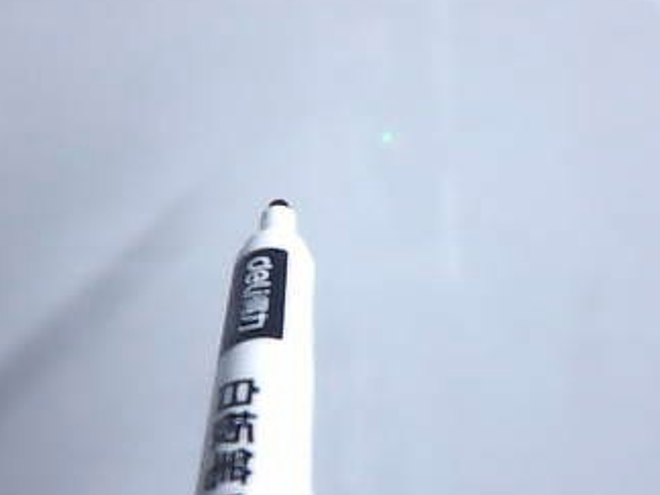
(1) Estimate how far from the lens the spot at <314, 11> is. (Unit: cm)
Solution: 28.1 centimeters
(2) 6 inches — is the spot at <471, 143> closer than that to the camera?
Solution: No
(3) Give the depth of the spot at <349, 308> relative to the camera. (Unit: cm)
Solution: 32.8 centimeters
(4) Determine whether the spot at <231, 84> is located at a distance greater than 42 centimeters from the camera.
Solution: No
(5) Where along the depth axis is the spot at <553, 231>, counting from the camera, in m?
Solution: 0.309 meters
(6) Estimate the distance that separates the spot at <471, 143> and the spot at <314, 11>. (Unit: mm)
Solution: 65 millimeters
